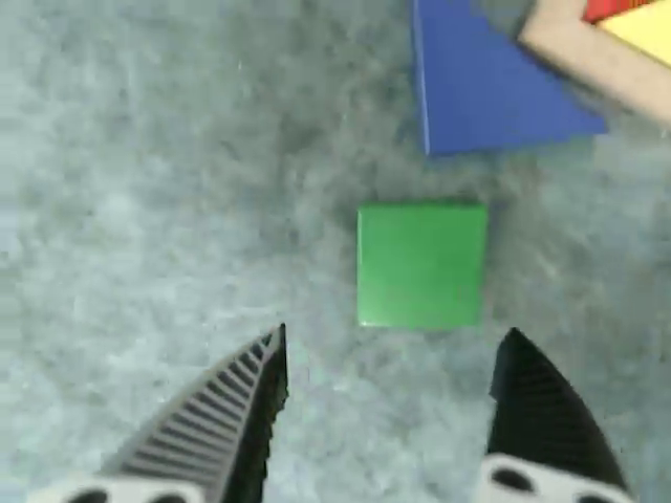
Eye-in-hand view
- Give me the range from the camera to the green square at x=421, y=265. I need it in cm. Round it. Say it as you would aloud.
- twelve centimetres
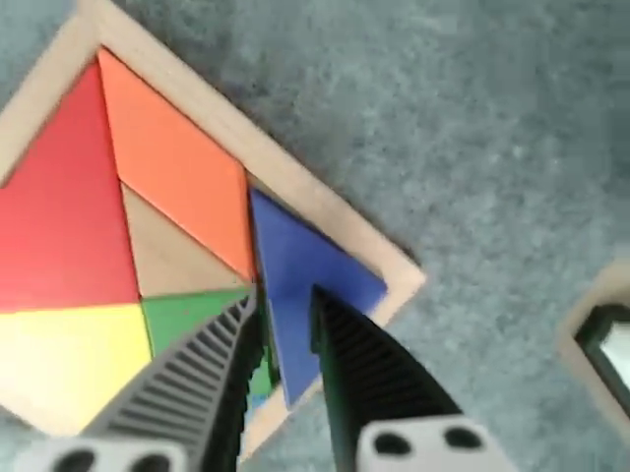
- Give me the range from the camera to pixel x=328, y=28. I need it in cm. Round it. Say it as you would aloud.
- ten centimetres
